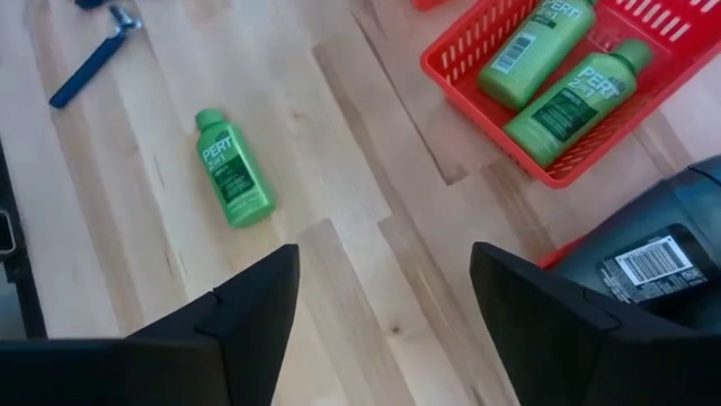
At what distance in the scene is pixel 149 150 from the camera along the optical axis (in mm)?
321

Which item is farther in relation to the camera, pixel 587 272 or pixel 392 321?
pixel 392 321

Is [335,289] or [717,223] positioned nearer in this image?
[717,223]

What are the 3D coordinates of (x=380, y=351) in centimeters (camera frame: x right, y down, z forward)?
(1.5, 10.4, 25.6)

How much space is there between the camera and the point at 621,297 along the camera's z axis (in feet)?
0.547

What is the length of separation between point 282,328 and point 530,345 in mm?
56

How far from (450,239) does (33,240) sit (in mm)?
371

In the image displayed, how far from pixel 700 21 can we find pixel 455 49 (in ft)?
0.477

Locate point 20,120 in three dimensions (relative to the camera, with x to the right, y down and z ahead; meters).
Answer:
(-0.333, -0.081, 0.359)

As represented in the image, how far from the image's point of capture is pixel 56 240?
0.328 m

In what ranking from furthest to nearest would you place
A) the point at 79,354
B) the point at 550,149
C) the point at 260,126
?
the point at 260,126 → the point at 550,149 → the point at 79,354

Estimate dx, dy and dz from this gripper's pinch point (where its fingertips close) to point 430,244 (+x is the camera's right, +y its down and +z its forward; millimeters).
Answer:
(41, 11, 150)

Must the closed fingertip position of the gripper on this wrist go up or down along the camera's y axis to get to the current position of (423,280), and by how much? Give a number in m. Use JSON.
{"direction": "down", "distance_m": 0.036}

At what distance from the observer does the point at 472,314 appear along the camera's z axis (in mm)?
247

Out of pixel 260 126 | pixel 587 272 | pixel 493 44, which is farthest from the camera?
pixel 260 126

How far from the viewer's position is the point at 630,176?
9.41 inches

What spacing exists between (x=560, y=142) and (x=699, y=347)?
208 mm

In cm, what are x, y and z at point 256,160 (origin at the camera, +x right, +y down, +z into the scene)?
(-8.3, -3.3, 29.8)

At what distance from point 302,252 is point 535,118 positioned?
0.607ft

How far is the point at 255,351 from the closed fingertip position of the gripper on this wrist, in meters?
0.050

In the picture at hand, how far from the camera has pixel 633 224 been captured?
0.532ft

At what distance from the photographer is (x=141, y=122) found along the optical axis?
32.8 cm

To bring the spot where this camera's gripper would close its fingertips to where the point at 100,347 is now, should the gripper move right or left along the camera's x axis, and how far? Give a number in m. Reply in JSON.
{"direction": "left", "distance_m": 0.035}

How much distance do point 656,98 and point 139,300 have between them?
0.380 meters

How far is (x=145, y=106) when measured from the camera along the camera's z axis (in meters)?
0.329

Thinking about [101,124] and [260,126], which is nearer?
[260,126]

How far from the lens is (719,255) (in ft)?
0.479
